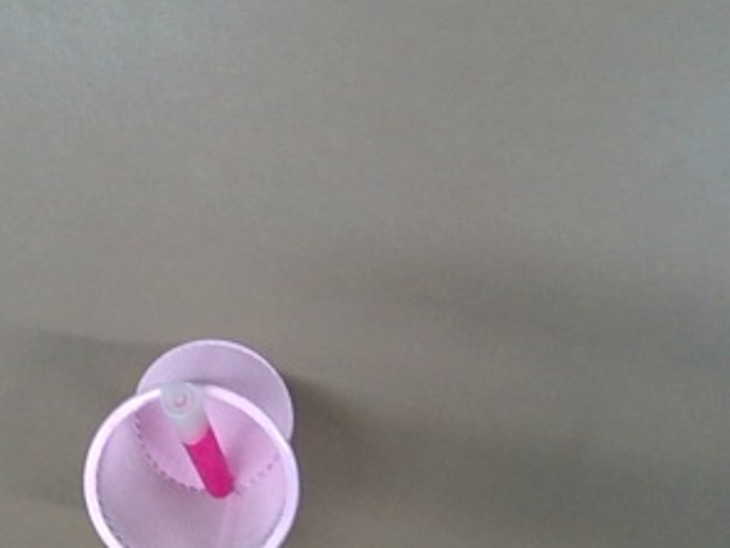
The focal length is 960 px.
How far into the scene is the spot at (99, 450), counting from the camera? Roughly 394 mm
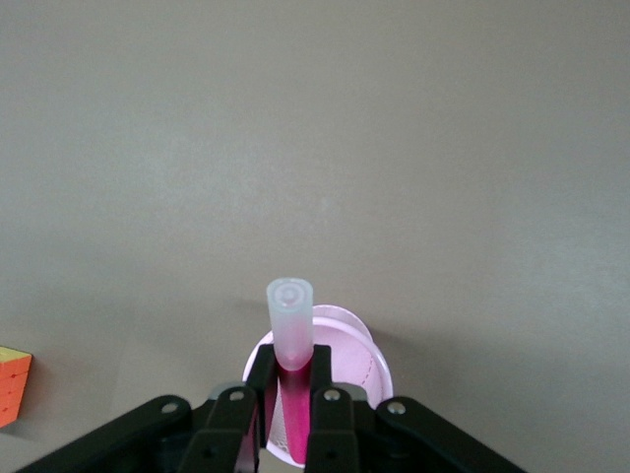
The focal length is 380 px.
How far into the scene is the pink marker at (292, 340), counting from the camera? Roughly 140 mm
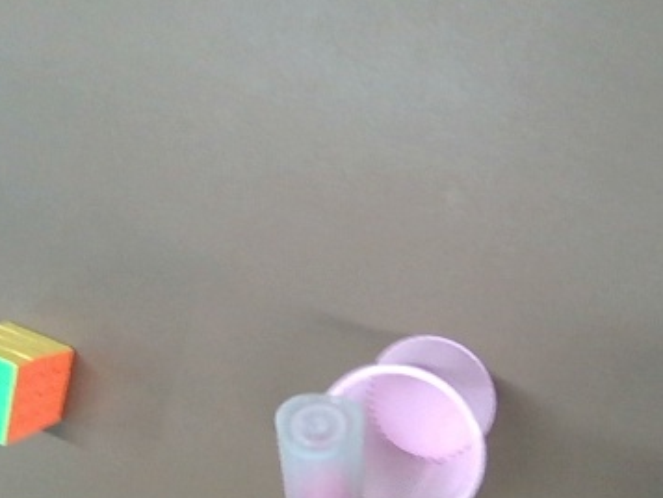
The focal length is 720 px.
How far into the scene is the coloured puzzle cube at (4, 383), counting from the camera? Roughly 481 mm
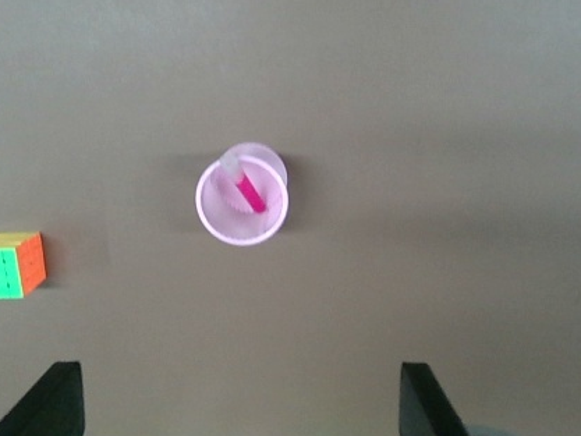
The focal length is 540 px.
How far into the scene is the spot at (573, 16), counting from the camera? Roughly 562 mm
